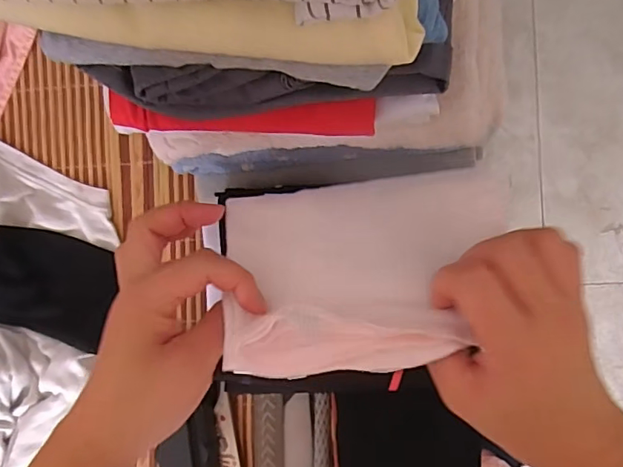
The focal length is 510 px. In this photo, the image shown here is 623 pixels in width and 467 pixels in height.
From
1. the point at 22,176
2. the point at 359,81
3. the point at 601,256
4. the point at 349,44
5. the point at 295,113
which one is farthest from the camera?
the point at 601,256

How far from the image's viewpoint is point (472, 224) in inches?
10.65

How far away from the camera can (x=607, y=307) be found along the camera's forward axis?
90.4 cm

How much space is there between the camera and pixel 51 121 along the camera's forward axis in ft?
1.599

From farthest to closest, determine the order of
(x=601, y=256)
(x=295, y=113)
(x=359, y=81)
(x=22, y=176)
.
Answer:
(x=601, y=256), (x=22, y=176), (x=295, y=113), (x=359, y=81)

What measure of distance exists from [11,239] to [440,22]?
1.395ft

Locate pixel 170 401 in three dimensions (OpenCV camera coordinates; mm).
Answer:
(-69, 82, 250)

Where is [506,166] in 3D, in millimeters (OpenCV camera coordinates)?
(347, -120, 914)

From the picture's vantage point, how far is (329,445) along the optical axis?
1.536 feet

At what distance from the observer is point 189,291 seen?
0.257 meters

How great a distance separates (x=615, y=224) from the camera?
0.899 meters

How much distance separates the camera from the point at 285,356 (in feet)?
0.847

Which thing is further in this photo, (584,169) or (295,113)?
(584,169)

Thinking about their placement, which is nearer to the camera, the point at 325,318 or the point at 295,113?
the point at 325,318

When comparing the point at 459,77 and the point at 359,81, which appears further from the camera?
the point at 459,77

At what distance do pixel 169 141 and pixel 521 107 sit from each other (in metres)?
0.762

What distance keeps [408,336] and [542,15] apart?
2.939 ft

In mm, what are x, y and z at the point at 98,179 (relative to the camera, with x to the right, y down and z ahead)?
(-201, -51, 483)

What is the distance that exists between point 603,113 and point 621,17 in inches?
6.77

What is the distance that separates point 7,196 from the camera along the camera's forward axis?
1.571ft

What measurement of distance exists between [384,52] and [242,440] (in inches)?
15.51

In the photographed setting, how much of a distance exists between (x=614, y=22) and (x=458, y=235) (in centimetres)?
88.9

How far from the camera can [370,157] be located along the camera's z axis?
1.388ft
